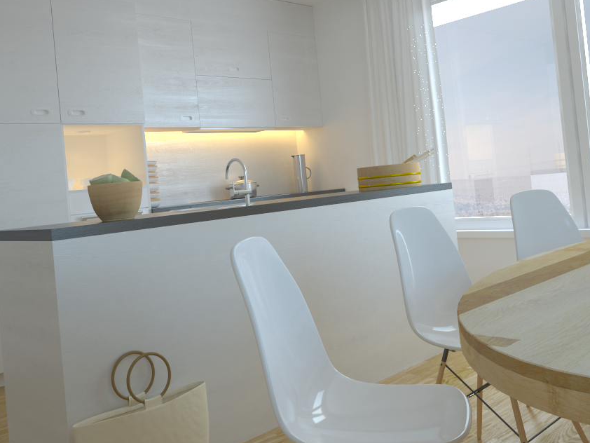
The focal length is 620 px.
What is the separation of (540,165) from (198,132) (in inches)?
107

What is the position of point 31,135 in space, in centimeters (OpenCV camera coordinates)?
(-162, -53, 379)

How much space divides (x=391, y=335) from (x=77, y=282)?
1.72 meters

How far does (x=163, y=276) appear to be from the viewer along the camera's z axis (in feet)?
7.74

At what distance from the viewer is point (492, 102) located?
4.64 metres

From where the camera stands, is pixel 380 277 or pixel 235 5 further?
pixel 235 5

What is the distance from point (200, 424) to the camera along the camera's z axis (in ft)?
7.56

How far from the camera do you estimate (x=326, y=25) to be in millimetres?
5647

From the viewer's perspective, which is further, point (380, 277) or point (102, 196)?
point (380, 277)

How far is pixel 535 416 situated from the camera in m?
2.57

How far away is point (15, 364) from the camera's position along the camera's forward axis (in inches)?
95.7

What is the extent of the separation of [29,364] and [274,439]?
100 cm

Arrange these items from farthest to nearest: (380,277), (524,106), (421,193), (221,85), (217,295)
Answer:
1. (221,85)
2. (524,106)
3. (421,193)
4. (380,277)
5. (217,295)

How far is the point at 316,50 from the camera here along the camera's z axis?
5.78 metres

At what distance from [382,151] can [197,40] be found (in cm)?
179

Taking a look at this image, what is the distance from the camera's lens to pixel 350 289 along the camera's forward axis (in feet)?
10.1

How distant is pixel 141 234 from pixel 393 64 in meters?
3.38

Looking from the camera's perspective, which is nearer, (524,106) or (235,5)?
(524,106)

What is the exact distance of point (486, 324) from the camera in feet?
3.84

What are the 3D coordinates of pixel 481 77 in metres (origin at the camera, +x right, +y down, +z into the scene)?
(1.43, -1.11, 4.68)

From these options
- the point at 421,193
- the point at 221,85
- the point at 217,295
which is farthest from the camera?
the point at 221,85

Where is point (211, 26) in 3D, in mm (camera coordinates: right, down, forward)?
(-684, -1592, 4960)

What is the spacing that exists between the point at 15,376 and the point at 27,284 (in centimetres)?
42
